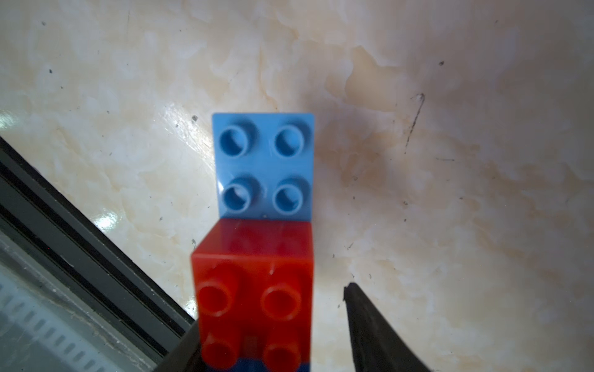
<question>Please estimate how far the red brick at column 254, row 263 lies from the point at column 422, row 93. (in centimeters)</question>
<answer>13.7</answer>
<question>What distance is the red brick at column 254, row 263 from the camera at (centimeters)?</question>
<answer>5.4</answer>
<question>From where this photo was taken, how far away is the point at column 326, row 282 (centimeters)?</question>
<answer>16.3</answer>
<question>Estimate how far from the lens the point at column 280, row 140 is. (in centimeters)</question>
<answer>6.7</answer>
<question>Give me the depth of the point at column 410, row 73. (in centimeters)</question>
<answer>12.6</answer>
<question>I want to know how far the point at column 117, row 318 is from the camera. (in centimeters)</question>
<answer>18.0</answer>
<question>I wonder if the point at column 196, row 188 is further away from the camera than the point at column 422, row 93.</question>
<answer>yep</answer>
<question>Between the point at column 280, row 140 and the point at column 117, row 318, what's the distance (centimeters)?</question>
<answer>22.3</answer>
